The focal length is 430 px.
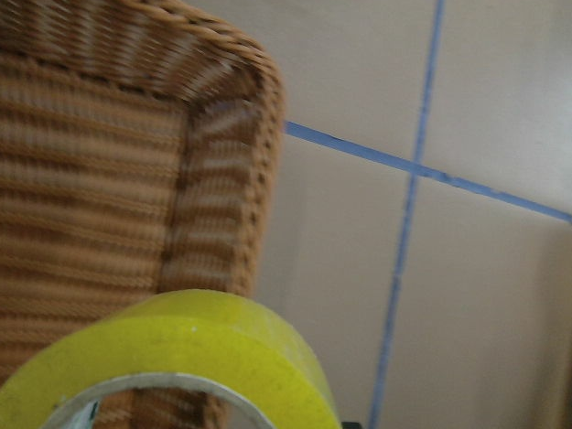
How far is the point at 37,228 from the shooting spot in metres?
0.24

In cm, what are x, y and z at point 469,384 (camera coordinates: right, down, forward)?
(20.6, 19.2, 47.7)

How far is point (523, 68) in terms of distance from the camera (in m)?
0.48

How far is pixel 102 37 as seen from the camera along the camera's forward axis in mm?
225

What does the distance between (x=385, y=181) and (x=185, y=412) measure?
0.826 feet

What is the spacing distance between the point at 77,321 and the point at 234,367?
0.582 ft

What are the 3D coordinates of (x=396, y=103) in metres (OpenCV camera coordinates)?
(0.101, -0.101, 0.388)

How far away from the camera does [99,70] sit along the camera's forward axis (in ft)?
0.81

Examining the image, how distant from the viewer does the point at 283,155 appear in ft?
1.09

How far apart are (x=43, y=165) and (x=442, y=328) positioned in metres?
0.39

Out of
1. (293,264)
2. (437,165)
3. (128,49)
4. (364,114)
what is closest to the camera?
(128,49)

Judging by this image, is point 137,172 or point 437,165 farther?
point 437,165

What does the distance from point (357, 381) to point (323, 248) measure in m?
0.13

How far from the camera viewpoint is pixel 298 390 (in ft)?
0.39

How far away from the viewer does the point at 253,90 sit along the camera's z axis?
0.25 metres

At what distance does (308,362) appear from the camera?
13.9 cm

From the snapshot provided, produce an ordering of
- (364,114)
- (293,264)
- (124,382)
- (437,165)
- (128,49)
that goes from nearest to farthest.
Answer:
(124,382) → (128,49) → (293,264) → (364,114) → (437,165)

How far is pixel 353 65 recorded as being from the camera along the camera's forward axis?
36.0 centimetres

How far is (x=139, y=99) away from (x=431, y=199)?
0.946 feet

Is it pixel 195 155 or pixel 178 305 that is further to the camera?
pixel 195 155

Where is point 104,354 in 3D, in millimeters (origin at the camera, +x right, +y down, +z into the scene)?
(-51, 39, 119)

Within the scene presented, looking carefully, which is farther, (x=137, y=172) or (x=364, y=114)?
(x=364, y=114)
